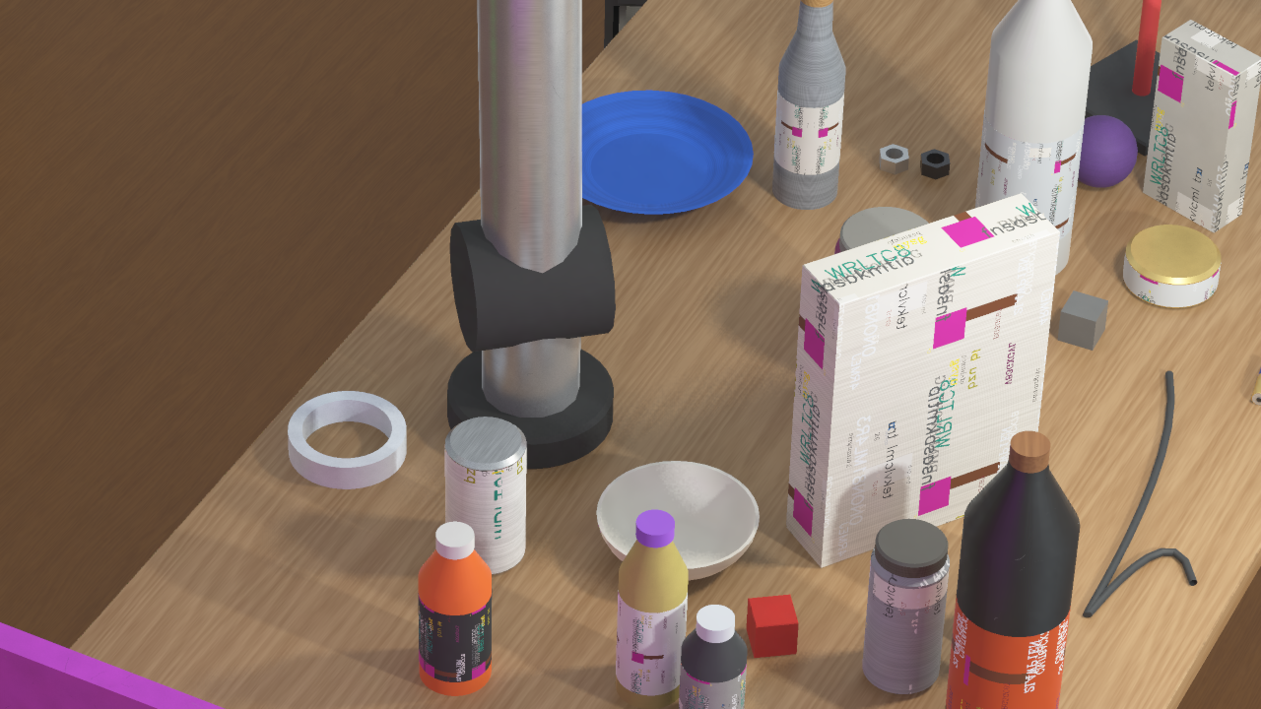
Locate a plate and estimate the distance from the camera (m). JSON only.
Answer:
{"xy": [660, 152], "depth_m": 4.009}

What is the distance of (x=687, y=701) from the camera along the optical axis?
3.402m

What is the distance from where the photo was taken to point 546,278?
3.569 m

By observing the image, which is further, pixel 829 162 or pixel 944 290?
pixel 829 162

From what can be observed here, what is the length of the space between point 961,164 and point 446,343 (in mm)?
541

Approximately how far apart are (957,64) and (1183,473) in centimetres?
60.9

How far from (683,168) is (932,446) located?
53.6 centimetres

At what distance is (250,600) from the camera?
11.591ft

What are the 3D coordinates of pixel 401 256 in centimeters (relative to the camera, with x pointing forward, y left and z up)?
(498.5, 26.3, 11.3)

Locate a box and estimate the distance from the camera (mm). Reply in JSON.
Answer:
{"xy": [1202, 125], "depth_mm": 3887}

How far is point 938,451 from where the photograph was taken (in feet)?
11.698

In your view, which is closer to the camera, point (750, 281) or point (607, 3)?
point (750, 281)

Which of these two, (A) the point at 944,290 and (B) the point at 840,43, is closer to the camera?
(A) the point at 944,290

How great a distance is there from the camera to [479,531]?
352.6 cm

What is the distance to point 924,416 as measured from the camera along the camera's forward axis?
3531 millimetres

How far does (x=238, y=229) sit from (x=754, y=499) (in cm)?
155.9

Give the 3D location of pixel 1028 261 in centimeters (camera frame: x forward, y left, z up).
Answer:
(348.2, -31.9, 7.5)

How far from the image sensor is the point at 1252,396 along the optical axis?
375.0cm

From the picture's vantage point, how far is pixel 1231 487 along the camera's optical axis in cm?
367.0
